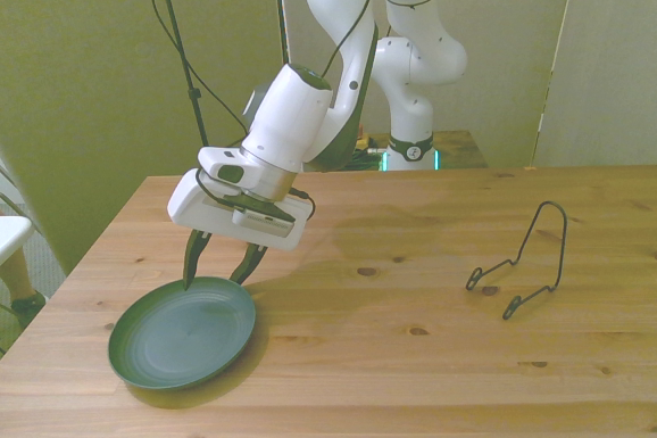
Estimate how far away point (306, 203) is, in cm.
68.9
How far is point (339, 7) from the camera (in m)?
0.67
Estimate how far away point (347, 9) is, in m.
0.67
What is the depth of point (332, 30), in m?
0.71
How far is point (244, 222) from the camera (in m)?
0.63
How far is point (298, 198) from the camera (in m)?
0.68
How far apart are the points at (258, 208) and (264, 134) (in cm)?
11.0
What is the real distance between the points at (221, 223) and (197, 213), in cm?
3.8
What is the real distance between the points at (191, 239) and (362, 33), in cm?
39.9
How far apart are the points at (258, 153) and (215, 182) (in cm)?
6.7
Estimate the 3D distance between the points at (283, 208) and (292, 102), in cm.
16.0
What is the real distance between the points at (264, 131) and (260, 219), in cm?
13.0
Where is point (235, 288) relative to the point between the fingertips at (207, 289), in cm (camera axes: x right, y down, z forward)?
3.9, 0.1, 1.3
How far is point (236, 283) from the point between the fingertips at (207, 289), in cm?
4.3
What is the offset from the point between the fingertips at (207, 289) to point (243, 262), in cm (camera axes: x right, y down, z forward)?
5.1, -3.9, 1.2
